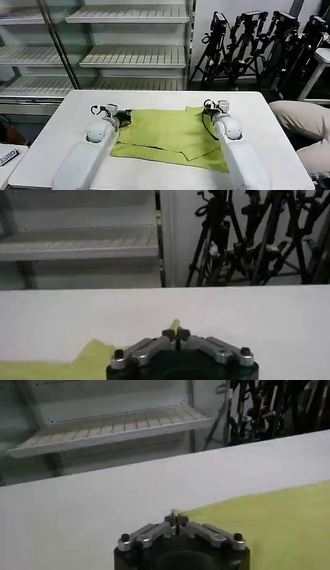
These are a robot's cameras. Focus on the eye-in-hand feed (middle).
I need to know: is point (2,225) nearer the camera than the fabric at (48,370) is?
No.

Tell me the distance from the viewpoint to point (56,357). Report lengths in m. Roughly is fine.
0.23

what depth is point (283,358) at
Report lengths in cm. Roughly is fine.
21

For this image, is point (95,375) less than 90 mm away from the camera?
No.

